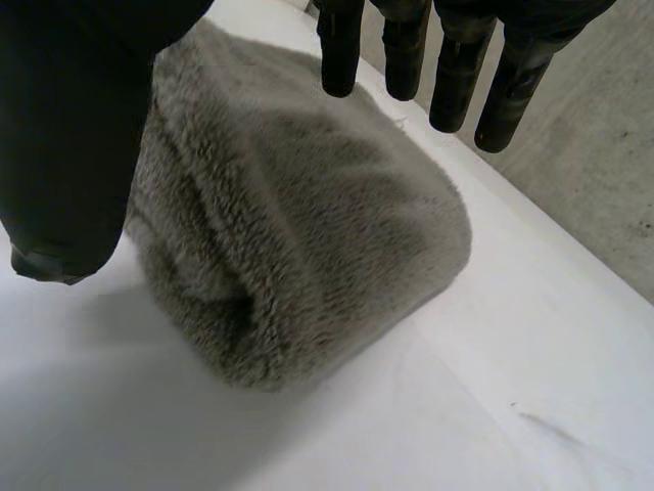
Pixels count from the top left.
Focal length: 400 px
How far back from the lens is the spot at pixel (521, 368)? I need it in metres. 0.238 m
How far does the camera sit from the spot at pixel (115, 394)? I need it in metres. 0.112 m
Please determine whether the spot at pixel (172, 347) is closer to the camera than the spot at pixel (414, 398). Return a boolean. True
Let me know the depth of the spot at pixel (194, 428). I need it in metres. 0.116 m
